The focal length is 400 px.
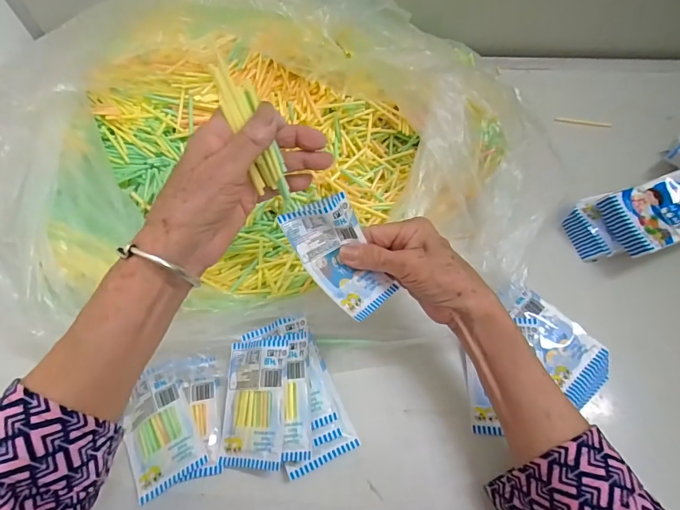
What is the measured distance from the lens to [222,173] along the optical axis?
24.5 centimetres

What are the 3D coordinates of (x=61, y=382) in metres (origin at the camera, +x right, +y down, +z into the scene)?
(-0.162, 0.074, 0.229)

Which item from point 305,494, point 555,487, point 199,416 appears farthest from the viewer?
point 199,416

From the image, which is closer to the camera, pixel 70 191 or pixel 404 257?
pixel 404 257

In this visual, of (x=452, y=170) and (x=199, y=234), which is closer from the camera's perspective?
(x=199, y=234)

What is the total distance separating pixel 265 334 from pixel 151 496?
0.529ft

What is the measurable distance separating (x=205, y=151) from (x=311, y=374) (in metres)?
0.211

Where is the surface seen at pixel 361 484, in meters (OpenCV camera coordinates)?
(0.019, 0.197, 0.338)

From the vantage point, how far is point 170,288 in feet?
0.833

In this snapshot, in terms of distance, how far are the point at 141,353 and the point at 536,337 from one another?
1.084 ft

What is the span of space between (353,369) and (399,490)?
0.354ft

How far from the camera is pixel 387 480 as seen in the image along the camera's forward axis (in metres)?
0.340

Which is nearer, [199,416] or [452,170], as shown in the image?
[199,416]

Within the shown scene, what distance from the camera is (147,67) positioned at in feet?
1.491

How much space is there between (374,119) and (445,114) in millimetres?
88

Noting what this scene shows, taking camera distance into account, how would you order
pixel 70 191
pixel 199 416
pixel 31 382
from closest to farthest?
pixel 31 382 < pixel 199 416 < pixel 70 191

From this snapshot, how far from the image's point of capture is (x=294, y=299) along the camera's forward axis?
1.293ft

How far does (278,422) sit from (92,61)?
0.441 metres

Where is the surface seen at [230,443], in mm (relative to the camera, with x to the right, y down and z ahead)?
(-96, 166, 347)

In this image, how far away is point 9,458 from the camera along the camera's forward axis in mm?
212

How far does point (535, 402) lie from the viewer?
282 mm

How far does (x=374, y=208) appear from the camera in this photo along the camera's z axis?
439 millimetres

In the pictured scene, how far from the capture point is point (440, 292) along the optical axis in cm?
30.3
